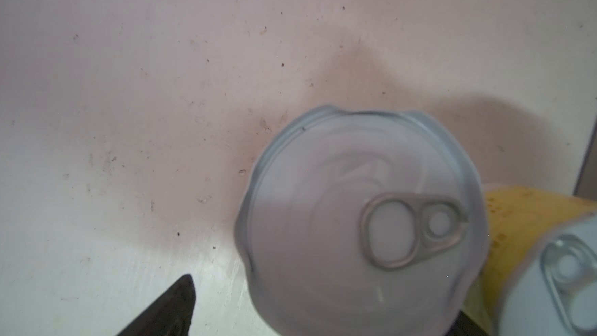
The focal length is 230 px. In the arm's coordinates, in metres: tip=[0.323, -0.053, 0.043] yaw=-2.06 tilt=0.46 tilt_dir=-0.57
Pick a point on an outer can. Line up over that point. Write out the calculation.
Outer can: at (553, 267)
Going straight down, the gripper lands at: (294, 255)
Error right in the picture: about 0.080 m
Error up in the picture: about 0.019 m (as if seen from straight overhead; perspective puts the point's pixel below the landing spot)
Picture right, in the arm's axes = (cos(yaw), sin(yaw)) = (cos(-2.06), sin(-2.06)) = (-0.470, -0.883)
Picture up, in the arm's axes = (-sin(yaw), cos(yaw)) = (0.883, -0.470)
Move = error right * picture right + error up * picture up = 0.080 * (-0.470, -0.883) + 0.019 * (0.883, -0.470) = (-0.021, -0.080) m
Goal = tip + move = (0.323, -0.053) + (-0.021, -0.080) = (0.302, -0.133) m
Length of the move = sqrt((-0.021)^2 + (-0.080)^2) = 0.083 m
Lined up to begin with (within 0.02 m)? 0.083 >= 0.02, so no
